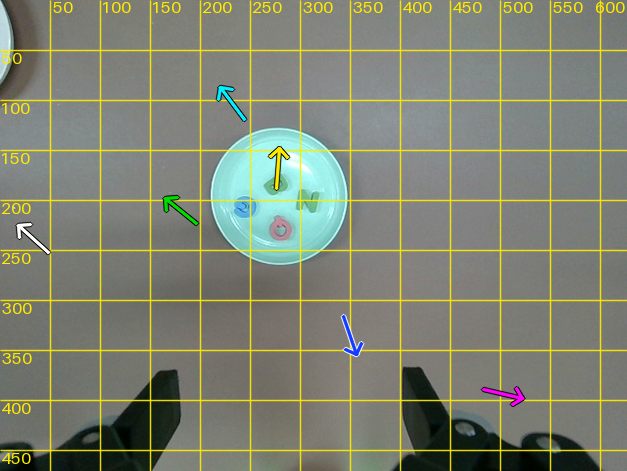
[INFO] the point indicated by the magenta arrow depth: 630 millimeters
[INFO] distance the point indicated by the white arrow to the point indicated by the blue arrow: 573 millimeters
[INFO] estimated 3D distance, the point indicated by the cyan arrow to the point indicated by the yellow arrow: 123 millimeters
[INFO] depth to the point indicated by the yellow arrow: 558 millimeters
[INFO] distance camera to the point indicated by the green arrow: 578 millimeters
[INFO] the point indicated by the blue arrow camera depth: 620 millimeters
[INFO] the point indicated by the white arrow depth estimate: 589 millimeters
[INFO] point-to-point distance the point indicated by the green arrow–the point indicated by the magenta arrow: 666 millimeters
